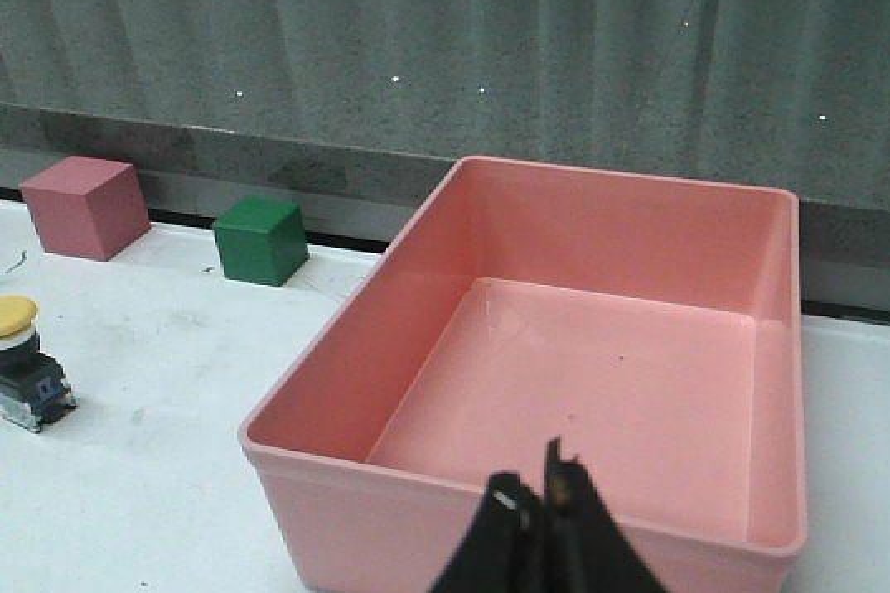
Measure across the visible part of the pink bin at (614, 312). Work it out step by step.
Real size ~ 23.6 cm
Edge pixels: (303, 353), (801, 431)
Size in the image = sqrt((801 - 303)**2 + (431 - 353)**2) = 504 px
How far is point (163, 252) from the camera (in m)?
0.68
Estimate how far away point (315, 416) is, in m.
0.41
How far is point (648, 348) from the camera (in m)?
0.57
